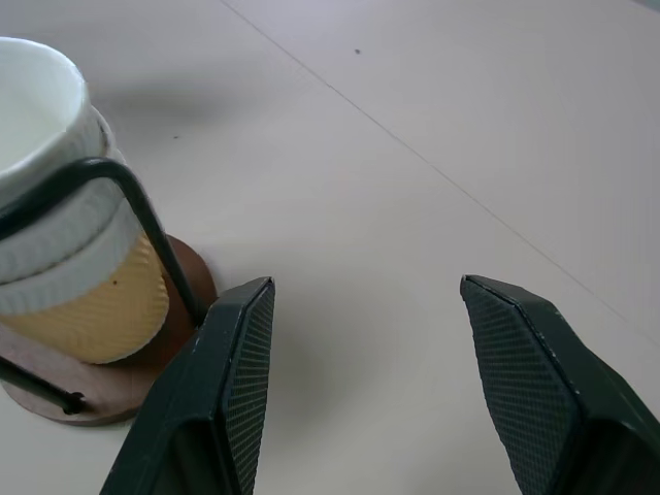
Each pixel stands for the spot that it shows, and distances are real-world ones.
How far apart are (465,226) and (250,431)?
229 millimetres

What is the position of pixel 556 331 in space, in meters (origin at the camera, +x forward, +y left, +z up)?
(0.069, -0.040, -0.014)

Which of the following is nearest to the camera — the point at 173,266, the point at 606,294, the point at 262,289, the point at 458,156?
the point at 262,289

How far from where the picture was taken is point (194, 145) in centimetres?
28.9

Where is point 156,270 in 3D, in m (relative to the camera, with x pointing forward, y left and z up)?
(0.174, 0.072, -0.010)

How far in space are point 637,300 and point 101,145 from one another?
293mm

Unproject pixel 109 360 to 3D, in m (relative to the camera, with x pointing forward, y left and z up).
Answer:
(0.184, 0.098, -0.051)

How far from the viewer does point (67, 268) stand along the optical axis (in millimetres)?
120

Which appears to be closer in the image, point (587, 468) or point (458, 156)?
point (587, 468)

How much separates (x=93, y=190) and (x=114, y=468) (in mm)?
81

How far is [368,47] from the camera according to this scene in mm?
382

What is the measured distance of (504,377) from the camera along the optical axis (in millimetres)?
79

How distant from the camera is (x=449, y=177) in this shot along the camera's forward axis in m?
0.293

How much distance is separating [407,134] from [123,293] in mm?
240

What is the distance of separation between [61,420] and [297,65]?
31.2cm

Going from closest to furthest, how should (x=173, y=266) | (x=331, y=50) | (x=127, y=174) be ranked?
(x=127, y=174), (x=173, y=266), (x=331, y=50)

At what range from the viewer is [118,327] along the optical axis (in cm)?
16.3

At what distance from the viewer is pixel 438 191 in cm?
28.4

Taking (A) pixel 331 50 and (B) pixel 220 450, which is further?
(A) pixel 331 50

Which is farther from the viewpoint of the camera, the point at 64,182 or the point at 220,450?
the point at 64,182

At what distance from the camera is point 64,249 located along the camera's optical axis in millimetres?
114

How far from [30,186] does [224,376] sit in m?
0.077

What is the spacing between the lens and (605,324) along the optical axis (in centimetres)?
23.5
